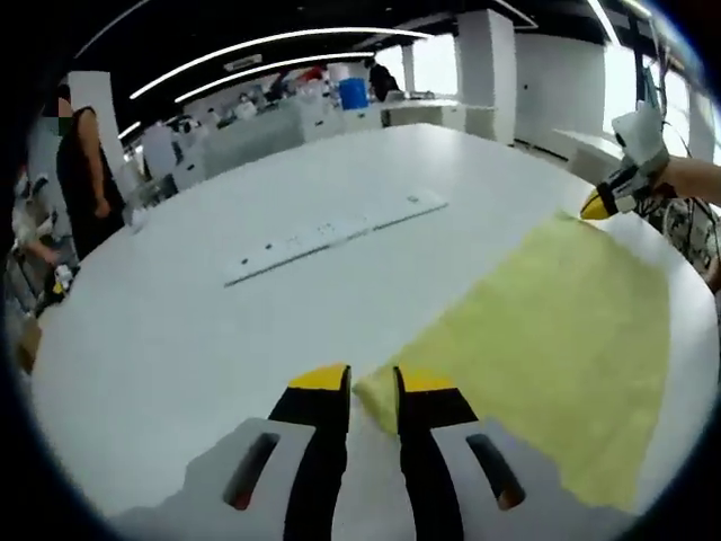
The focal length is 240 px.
depth from camera for the spot at pixel (381, 276)
(Unit: cm) The camera is 21.4 centimetres from the spot at pixel (381, 276).
Find which of the spot at pixel (566, 183) and the spot at pixel (381, 455) lies farther from the camera. The spot at pixel (566, 183) sits farther back.
Estimate the camera's range to the spot at pixel (371, 107). (Unit: cm) Estimated at 210.3 centimetres.
From this vantage point, how far off is the spot at pixel (219, 255), in cm? It's 26.9 centimetres away.
